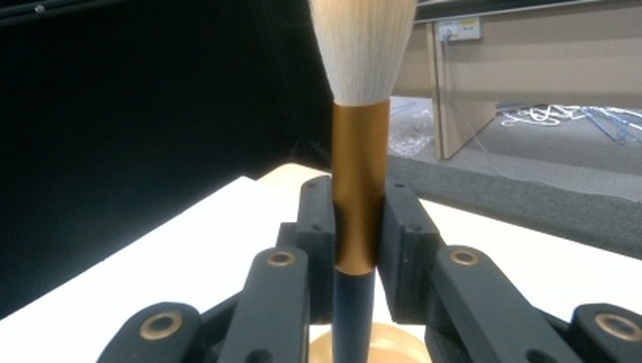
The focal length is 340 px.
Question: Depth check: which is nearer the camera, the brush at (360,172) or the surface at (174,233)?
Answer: brush at (360,172)

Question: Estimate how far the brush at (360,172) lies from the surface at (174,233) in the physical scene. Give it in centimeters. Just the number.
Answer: 46.8

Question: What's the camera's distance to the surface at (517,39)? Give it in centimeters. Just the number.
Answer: 129.3

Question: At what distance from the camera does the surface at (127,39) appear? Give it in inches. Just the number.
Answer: 38.9

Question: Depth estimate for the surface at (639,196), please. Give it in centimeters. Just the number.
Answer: 125.9

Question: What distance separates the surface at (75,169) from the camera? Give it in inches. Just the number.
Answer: 37.1

